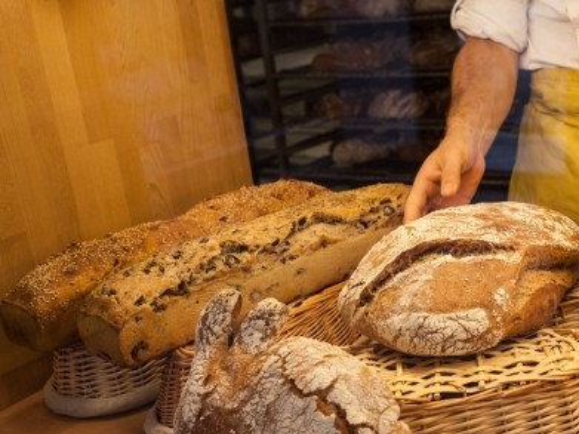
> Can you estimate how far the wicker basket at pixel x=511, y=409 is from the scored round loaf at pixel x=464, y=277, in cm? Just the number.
17.0
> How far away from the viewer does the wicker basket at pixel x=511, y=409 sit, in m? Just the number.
1.411
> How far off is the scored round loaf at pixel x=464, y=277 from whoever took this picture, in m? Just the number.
1.482
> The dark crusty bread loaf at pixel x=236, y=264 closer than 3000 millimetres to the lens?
Yes
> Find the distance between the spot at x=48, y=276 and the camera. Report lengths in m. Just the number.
1.723
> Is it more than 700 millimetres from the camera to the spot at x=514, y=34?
Yes
